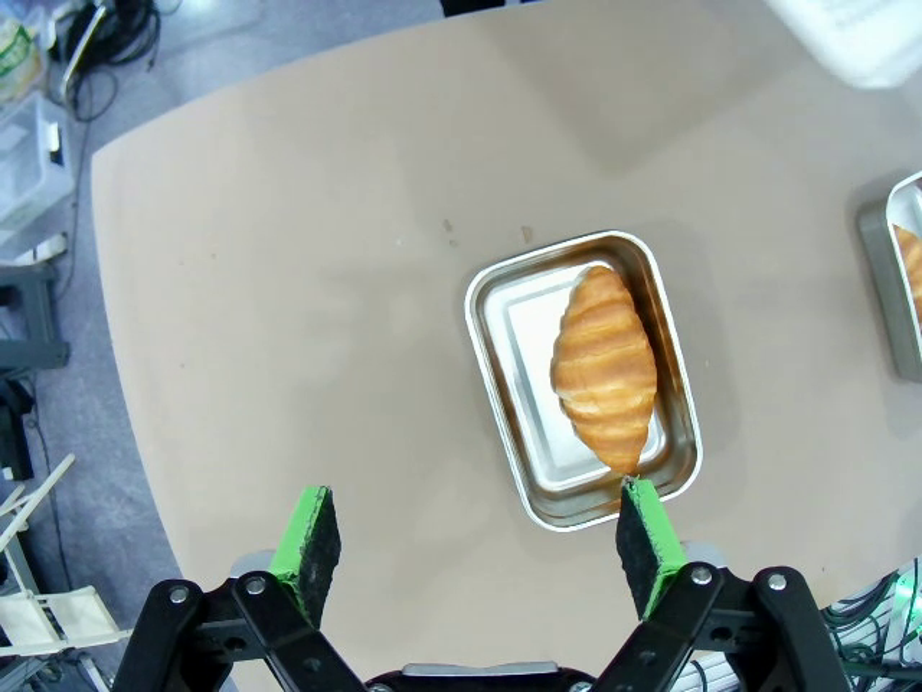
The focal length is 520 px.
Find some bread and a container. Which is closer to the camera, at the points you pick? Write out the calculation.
Bread: at (602, 366), depth ~ 33.1 cm
Container: at (516, 299), depth ~ 36.9 cm
Comparison: 33.1 < 36.9
Answer: bread
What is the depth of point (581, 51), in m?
0.353
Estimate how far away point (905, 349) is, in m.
0.334
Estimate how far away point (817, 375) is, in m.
0.365
